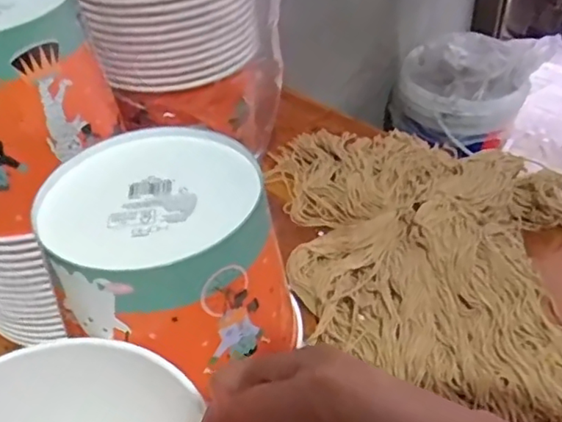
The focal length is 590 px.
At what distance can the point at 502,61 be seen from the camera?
1389 millimetres

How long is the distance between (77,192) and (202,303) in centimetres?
10.5

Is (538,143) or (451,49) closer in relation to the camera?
(451,49)

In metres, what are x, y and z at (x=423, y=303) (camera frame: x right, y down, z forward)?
(0.113, 0.073, 0.460)

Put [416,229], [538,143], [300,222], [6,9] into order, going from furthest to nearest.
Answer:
[538,143] > [300,222] > [416,229] > [6,9]

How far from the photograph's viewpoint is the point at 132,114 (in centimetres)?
55.2

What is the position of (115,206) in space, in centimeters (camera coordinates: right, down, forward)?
(-9.7, -0.3, 34.4)

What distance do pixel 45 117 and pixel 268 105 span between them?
0.26 m

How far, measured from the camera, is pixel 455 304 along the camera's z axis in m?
0.45

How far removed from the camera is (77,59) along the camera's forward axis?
393 millimetres

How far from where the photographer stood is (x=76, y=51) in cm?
39.0

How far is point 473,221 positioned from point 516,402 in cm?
16.6

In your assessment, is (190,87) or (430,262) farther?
(190,87)

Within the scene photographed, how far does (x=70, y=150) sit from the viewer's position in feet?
1.30

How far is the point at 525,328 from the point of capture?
0.44m

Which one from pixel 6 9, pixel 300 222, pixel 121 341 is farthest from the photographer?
pixel 300 222

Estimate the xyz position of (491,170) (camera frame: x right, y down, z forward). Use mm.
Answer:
(195, -37, 548)

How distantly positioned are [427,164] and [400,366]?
227 mm

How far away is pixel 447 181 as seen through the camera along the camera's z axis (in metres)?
0.55

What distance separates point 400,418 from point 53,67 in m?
0.29

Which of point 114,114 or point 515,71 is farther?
point 515,71

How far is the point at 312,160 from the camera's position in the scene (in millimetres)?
650

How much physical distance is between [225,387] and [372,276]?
0.824 ft
